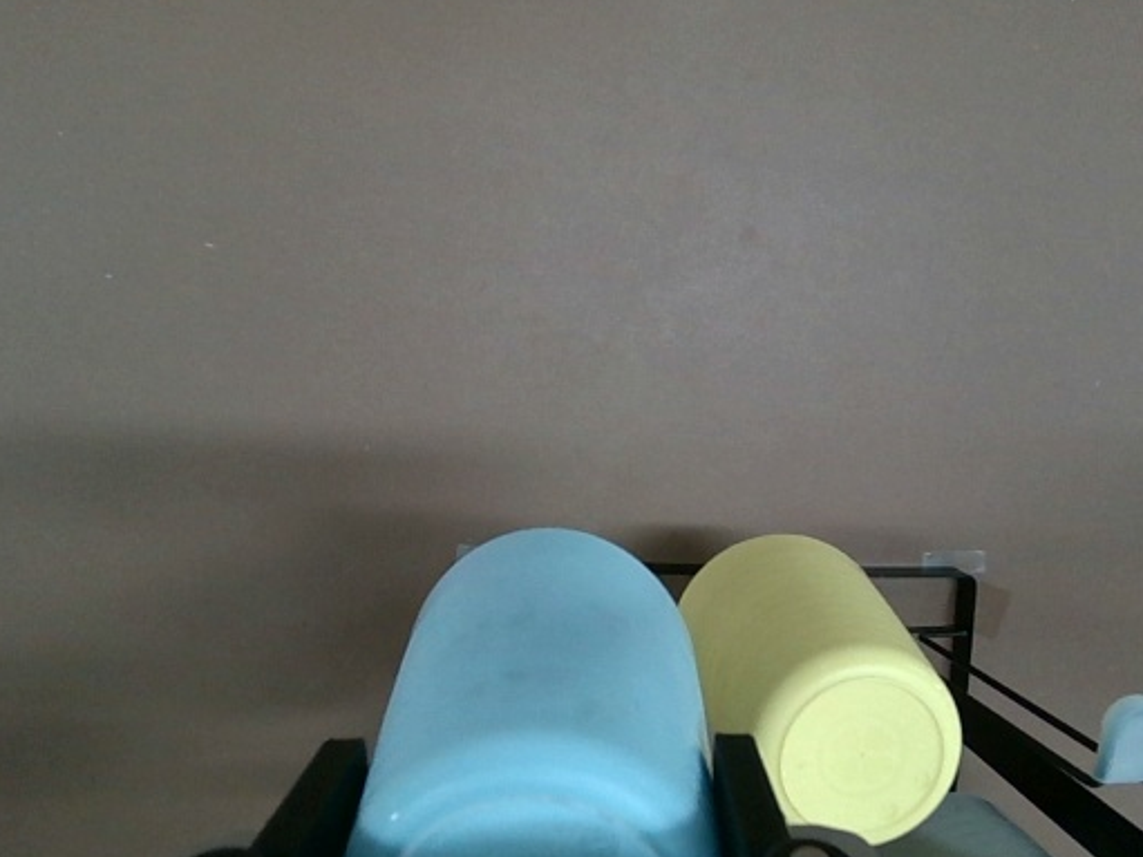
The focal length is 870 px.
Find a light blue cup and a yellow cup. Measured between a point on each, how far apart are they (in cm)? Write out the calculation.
Light blue cup: pixel (533, 730), depth ≈ 13.6 cm
Yellow cup: pixel (822, 694), depth ≈ 22.5 cm
Gap across the image ≈ 7.1 cm
Depth gap = 22.5 - 13.6 = 8.9 cm
Distance = √(gap across the image² + depth gap²) = √(7.1² + 8.9²) = 11.4 cm
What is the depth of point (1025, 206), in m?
0.384
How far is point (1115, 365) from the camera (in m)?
0.398
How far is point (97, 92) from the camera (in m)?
0.332
